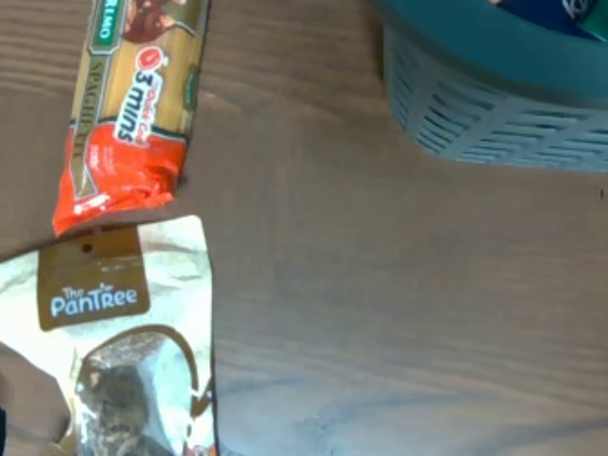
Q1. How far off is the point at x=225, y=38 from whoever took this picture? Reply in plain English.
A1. Around 43.0 cm.

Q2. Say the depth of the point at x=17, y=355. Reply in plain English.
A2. It's 41.1 cm away.

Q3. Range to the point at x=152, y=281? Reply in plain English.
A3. 39.1 cm or so.

